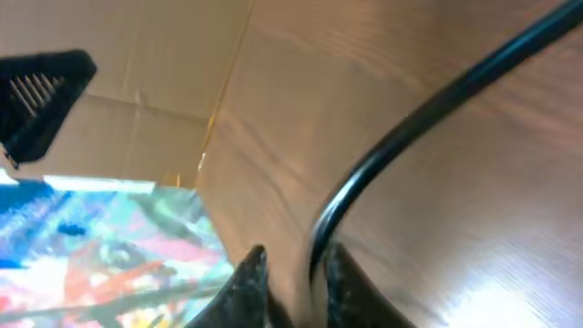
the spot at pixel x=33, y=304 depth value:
785 millimetres
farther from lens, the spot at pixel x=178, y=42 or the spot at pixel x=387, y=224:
the spot at pixel x=178, y=42
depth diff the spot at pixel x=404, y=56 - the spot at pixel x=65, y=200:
-351 millimetres
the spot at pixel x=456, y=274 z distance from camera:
274 millimetres
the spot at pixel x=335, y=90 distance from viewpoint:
428 millimetres
